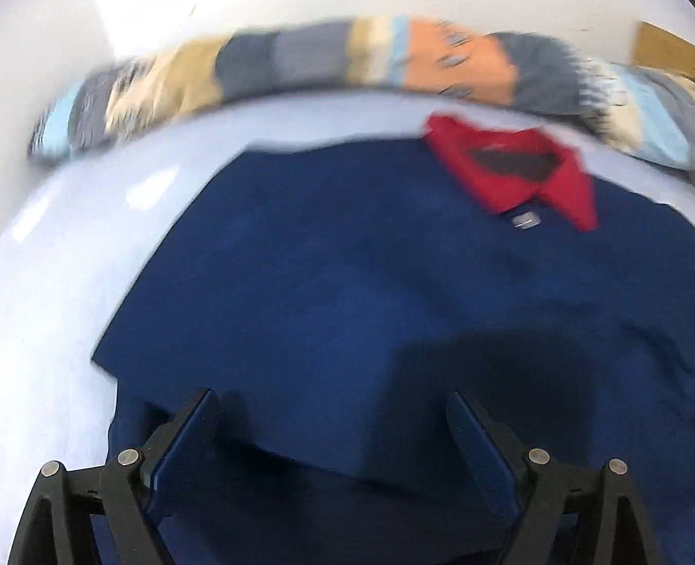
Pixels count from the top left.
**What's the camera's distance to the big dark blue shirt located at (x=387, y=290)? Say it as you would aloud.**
seventeen centimetres

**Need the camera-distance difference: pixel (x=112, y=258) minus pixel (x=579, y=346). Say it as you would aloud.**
nine centimetres

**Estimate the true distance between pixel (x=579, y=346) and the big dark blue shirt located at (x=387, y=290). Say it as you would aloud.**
twelve centimetres

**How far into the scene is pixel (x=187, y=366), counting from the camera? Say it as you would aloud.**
fourteen centimetres

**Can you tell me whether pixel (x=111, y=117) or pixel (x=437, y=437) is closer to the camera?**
pixel (x=437, y=437)

